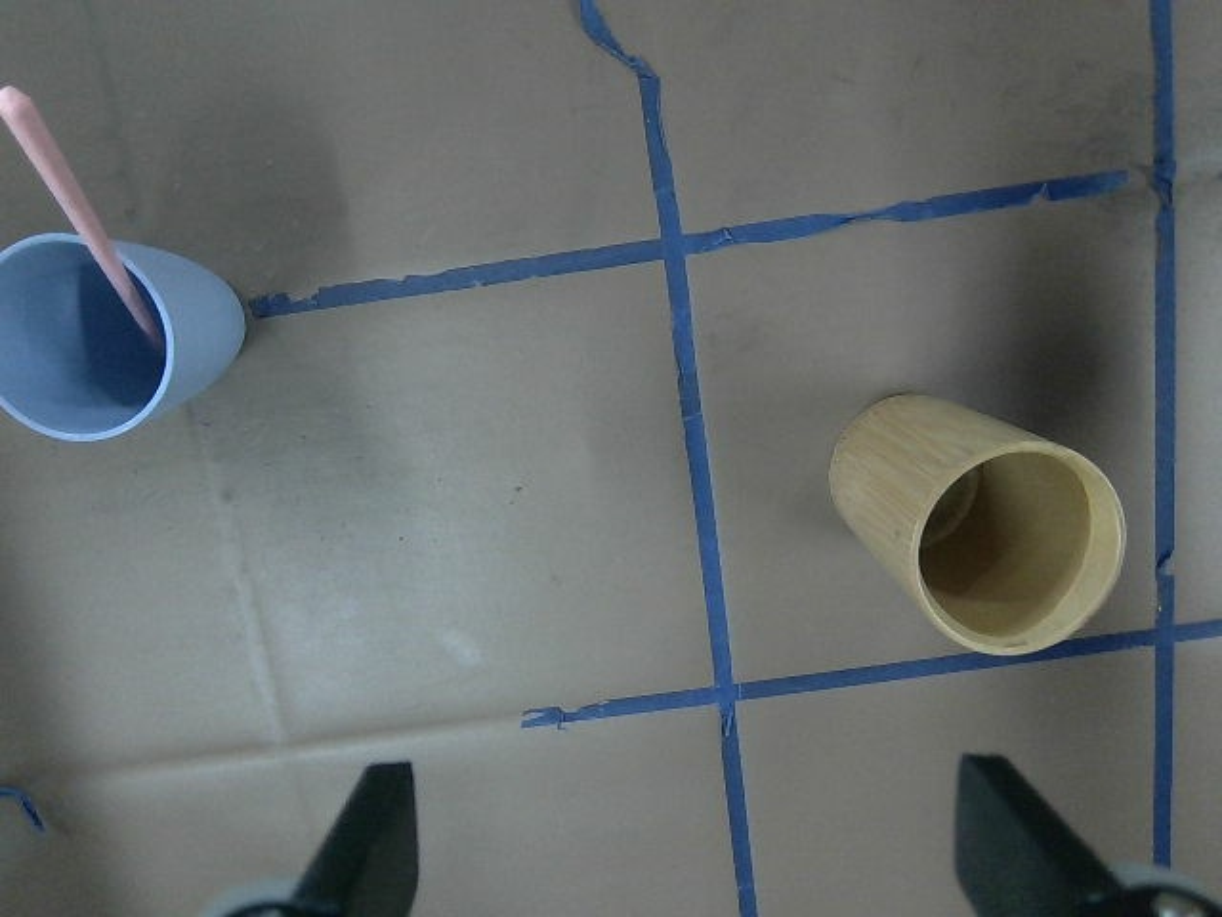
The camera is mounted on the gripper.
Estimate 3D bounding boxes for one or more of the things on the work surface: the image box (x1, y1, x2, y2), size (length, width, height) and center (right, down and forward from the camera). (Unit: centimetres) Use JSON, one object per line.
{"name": "bamboo cup", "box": [829, 395, 1125, 655], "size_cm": [8.5, 8.2, 12.7], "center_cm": [15.1, 1.8, 38.7]}

